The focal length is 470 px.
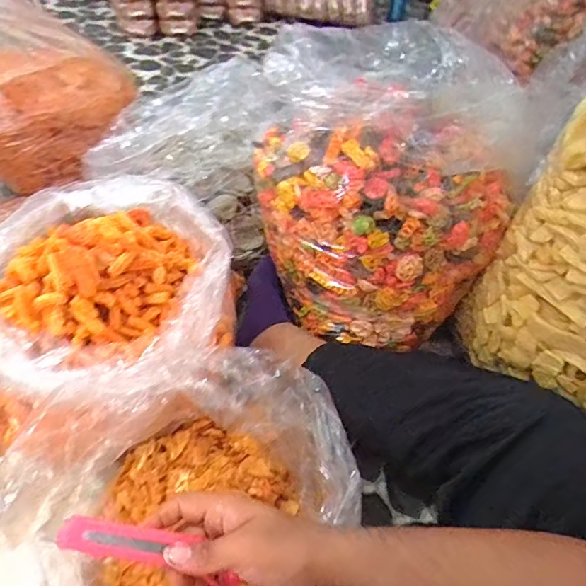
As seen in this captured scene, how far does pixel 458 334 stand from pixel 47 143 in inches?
33.60

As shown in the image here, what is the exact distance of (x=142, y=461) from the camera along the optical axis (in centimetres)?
60.6

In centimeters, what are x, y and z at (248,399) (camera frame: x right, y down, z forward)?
(-5.0, 11.8, 52.1)

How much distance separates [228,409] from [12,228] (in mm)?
457

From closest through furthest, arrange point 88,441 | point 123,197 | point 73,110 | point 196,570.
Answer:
1. point 196,570
2. point 88,441
3. point 123,197
4. point 73,110

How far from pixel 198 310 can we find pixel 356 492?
11.34 inches

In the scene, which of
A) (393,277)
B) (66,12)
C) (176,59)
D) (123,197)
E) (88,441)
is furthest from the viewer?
(66,12)

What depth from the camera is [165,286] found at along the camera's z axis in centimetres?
66.7

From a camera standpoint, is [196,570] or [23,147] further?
[23,147]

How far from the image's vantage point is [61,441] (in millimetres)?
455

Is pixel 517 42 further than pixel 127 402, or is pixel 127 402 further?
pixel 517 42

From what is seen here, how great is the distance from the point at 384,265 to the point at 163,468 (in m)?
0.40

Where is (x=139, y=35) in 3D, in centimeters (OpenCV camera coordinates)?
(-56.3, -94.1, 171.7)

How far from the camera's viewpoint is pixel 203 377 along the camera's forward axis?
0.50 metres

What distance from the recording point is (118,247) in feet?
1.98

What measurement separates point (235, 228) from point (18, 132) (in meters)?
0.43

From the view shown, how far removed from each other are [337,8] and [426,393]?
1653 mm

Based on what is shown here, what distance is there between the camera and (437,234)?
0.64 m

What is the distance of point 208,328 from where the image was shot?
0.61 m

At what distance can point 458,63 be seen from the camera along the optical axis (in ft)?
2.21

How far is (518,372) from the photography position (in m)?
0.66

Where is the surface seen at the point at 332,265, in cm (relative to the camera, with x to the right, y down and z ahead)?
(5.8, -4.0, 68.5)

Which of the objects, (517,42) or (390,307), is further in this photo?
(517,42)
